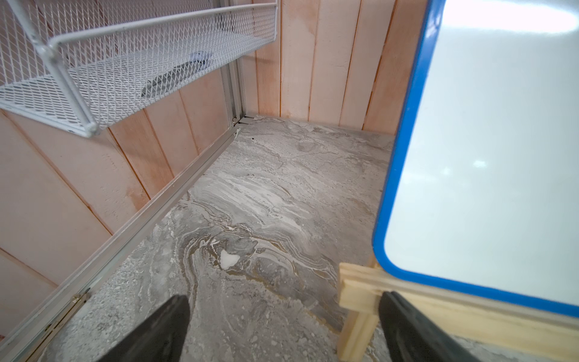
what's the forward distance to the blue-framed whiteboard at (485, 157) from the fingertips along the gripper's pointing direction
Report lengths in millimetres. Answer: 19 millimetres
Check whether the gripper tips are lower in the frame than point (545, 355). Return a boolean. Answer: False
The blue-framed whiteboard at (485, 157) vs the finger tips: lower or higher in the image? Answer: Higher
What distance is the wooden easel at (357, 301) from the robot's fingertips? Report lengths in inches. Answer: 1.5 inches
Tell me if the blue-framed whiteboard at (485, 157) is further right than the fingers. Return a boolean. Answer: True
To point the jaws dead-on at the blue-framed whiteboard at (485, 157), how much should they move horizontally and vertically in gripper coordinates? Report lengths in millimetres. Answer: Right by 85 millimetres, up by 59 millimetres
